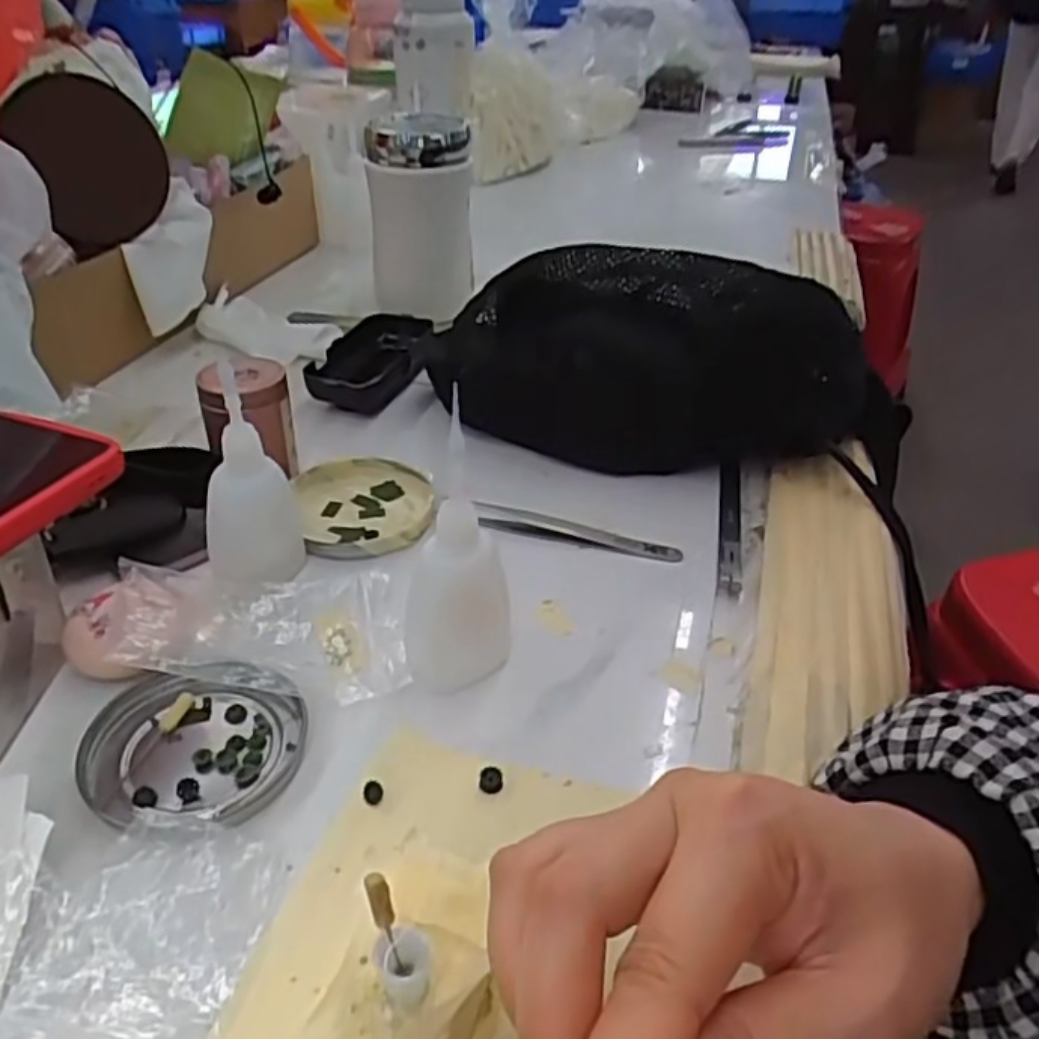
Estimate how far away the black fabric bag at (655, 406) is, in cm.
50.7
